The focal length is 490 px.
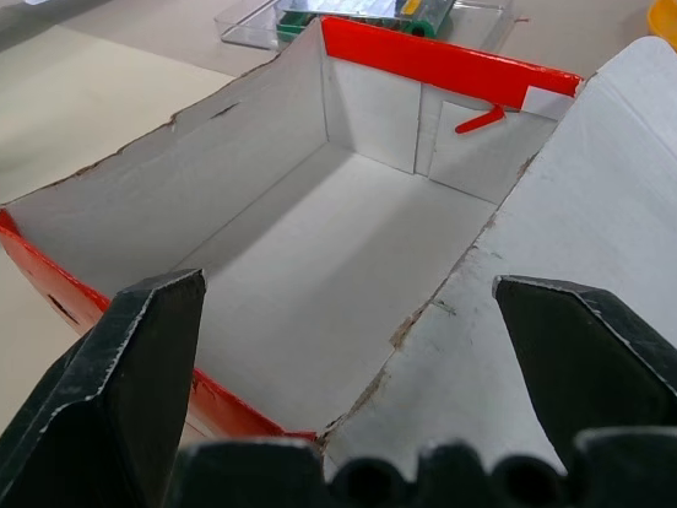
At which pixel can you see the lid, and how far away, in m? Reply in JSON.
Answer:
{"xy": [616, 222], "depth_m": 0.166}

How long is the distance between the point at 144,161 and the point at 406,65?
0.454ft

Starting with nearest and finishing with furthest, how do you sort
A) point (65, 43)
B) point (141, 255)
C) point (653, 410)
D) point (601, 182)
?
1. point (653, 410)
2. point (601, 182)
3. point (141, 255)
4. point (65, 43)

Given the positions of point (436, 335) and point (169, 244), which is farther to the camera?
point (169, 244)

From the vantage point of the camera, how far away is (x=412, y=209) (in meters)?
0.276

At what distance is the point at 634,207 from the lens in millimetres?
174

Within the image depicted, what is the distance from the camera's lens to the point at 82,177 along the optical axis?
193mm

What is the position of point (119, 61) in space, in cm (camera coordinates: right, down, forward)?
(-20.4, -17.9, 44.0)

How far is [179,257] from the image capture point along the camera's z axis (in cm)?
25.4

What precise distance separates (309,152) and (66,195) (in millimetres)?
160

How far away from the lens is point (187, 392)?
0.280ft

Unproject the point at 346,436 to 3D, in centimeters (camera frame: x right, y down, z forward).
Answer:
(0.1, 3.4, 9.0)

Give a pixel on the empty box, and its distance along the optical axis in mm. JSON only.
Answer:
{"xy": [321, 248], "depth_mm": 259}

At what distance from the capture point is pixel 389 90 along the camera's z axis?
0.880 ft

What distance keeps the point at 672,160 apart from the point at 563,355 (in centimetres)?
14.6

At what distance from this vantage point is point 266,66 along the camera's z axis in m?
0.258

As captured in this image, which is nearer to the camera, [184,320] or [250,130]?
[184,320]

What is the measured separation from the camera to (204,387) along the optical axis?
0.110 m

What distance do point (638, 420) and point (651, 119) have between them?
6.42 inches
